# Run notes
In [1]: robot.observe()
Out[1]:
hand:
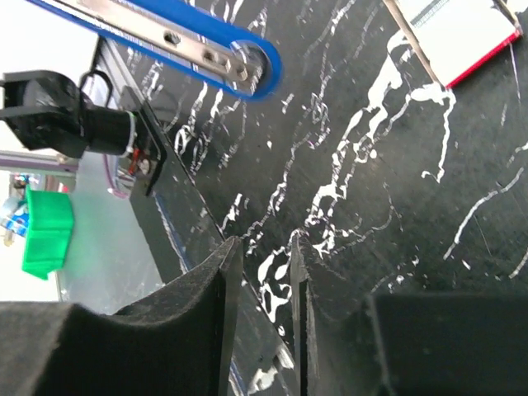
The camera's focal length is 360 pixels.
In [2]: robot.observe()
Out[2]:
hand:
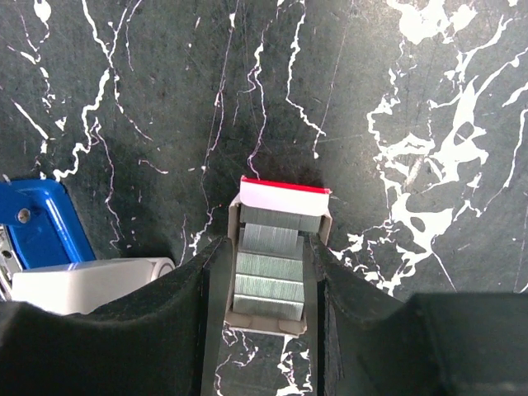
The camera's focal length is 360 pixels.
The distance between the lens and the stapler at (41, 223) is 158 mm.
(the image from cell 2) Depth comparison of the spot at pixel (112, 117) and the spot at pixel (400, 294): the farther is the spot at pixel (400, 294).
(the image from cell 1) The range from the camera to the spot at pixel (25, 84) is 411 mm.
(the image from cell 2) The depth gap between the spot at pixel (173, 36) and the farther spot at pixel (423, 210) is 20 mm.
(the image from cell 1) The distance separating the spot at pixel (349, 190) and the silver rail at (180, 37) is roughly 128 mm.
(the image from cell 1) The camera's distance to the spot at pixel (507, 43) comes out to 157 mm.
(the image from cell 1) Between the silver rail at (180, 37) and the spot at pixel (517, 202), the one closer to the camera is the spot at pixel (517, 202).
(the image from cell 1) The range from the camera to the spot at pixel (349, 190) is 221 mm.
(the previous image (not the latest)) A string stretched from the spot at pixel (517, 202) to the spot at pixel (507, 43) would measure 73 mm.
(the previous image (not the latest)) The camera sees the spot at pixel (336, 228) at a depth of 227 mm.
